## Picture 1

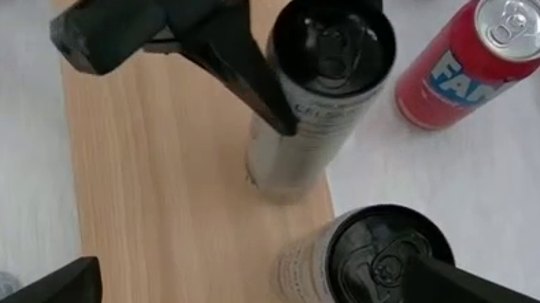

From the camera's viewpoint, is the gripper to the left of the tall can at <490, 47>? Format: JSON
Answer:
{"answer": true}
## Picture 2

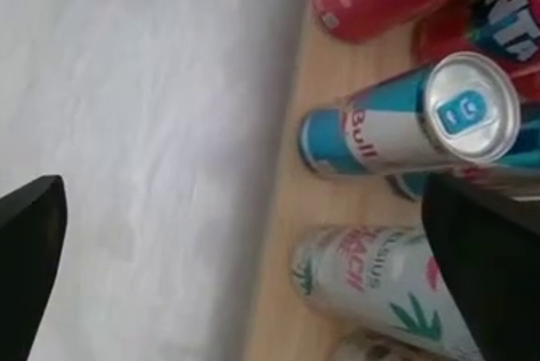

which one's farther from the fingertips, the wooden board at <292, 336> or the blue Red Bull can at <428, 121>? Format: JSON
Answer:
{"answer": "wooden board"}
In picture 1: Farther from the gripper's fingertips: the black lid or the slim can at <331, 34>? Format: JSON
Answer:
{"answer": "slim can"}
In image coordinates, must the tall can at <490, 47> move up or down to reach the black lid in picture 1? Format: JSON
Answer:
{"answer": "down"}
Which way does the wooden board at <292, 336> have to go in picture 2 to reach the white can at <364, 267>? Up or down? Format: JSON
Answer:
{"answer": "up"}
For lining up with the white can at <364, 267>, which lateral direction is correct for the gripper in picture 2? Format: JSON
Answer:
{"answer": "right"}
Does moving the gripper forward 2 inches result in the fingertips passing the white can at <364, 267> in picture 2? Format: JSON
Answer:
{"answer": false}
